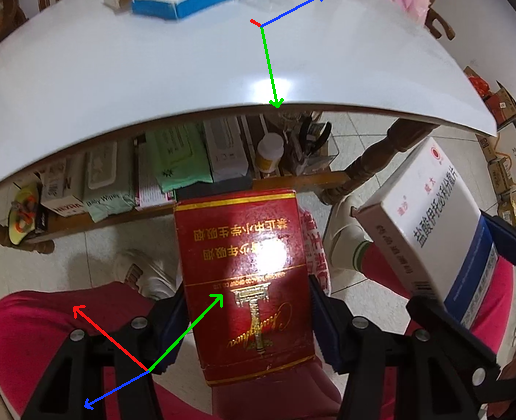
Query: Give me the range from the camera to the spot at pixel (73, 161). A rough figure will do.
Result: Depth: 32 centimetres.
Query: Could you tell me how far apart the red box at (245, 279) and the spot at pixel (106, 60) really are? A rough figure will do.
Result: 16 centimetres
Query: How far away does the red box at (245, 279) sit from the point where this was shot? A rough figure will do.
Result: Around 9 centimetres.
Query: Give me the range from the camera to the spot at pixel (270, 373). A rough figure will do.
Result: Depth: 9 centimetres.
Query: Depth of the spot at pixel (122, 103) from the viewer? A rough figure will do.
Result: The camera is 9 centimetres from the spot at pixel (122, 103).
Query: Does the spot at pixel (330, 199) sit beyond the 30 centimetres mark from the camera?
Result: Yes
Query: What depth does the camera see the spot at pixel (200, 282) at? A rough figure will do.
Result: It's about 9 centimetres away.
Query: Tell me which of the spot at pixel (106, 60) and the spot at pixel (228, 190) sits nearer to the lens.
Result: The spot at pixel (106, 60) is closest.
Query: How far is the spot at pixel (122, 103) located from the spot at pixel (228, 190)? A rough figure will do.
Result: approx 34 centimetres
